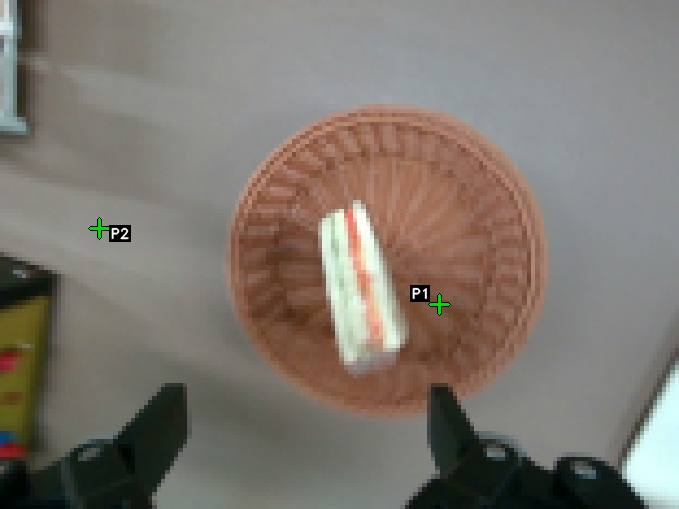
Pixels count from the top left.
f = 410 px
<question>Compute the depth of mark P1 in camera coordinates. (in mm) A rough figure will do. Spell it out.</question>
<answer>four hundred eighteen millimetres</answer>
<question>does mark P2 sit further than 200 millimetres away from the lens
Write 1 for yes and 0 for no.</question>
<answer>1</answer>
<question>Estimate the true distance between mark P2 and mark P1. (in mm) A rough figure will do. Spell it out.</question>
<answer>three hundred eighty-one millimetres</answer>
